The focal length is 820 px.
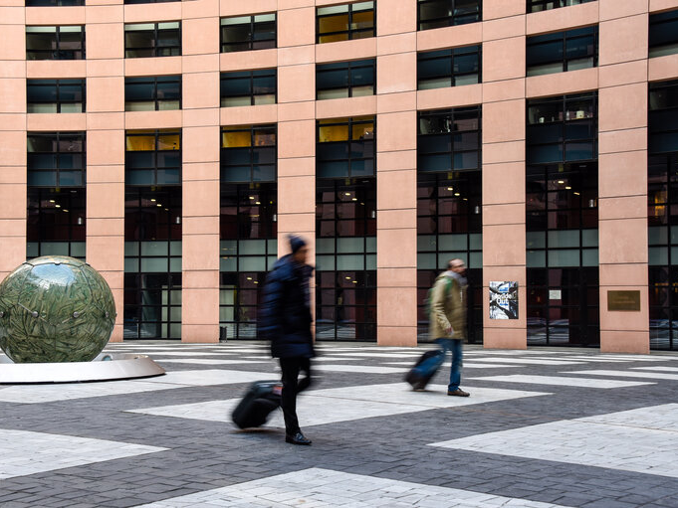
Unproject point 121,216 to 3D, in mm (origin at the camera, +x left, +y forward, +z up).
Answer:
(8868, 33546, 1546)

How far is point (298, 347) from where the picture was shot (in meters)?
7.57

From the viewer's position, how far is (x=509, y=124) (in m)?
28.8

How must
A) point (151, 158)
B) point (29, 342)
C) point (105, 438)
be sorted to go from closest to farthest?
1. point (105, 438)
2. point (29, 342)
3. point (151, 158)

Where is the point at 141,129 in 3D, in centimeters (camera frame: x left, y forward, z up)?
(813, 3386, 513)

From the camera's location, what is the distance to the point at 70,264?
14.2m

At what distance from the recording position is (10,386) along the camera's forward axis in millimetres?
12953

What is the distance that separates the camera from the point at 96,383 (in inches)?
523

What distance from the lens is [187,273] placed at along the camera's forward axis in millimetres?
33165

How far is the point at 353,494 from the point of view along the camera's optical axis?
18.3 ft

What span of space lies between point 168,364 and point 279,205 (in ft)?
47.5

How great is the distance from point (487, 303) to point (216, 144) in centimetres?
1241

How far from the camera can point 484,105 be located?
29329 millimetres

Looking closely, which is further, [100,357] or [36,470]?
[100,357]

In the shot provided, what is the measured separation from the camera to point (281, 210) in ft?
106

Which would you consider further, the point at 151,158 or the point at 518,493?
the point at 151,158

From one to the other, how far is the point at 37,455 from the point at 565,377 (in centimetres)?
1095

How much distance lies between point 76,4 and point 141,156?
23.9ft

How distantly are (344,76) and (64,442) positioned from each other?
26.2 m

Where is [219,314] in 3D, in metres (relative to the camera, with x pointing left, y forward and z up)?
(4.90, 33.68, -2.49)

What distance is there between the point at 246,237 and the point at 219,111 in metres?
5.37

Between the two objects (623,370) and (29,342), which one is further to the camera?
(623,370)

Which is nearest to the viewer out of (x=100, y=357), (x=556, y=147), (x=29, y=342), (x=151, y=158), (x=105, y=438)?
(x=105, y=438)
